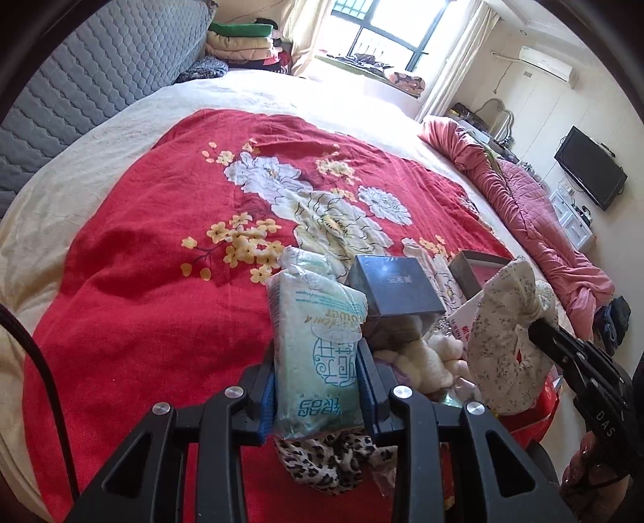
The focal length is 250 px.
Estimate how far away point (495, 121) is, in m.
2.229
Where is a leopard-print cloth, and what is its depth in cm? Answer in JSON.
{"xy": [327, 464], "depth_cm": 13.6}
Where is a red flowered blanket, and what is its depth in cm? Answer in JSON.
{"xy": [159, 309], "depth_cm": 17.7}
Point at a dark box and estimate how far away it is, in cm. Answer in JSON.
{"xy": [405, 305], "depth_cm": 20.0}
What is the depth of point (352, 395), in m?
0.094
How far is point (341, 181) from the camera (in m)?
0.423
